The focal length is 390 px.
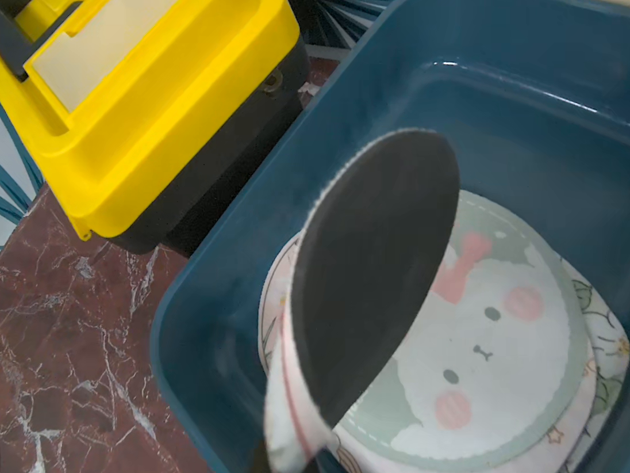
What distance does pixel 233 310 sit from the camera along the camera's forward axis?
0.316m

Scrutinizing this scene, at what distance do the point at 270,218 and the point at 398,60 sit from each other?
0.166m

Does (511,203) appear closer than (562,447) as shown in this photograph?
No

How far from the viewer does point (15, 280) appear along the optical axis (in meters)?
0.410

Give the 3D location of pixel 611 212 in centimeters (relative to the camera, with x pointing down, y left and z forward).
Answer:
(-1.5, -19.5, 27.8)

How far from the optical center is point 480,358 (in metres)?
0.251

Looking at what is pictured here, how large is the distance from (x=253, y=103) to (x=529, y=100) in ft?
0.725

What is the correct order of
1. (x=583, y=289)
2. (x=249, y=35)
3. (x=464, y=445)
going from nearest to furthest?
1. (x=249, y=35)
2. (x=464, y=445)
3. (x=583, y=289)

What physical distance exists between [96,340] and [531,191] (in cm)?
39.1

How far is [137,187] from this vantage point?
0.692 ft

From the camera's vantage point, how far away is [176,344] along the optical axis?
268 mm

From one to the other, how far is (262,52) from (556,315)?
0.229m

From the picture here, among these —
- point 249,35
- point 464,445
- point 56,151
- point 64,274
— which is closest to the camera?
point 56,151

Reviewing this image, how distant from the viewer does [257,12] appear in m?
0.218

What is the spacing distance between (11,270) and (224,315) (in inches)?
11.75

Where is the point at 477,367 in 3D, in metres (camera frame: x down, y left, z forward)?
(0.075, -0.098, 0.249)

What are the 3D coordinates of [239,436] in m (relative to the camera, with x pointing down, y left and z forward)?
(0.122, 0.051, 0.252)

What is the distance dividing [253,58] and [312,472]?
7.92 inches

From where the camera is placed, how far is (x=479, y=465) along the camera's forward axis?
9.05 inches

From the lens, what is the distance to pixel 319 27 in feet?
1.356

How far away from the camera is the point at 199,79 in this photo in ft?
0.696

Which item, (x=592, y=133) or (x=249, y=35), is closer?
(x=249, y=35)
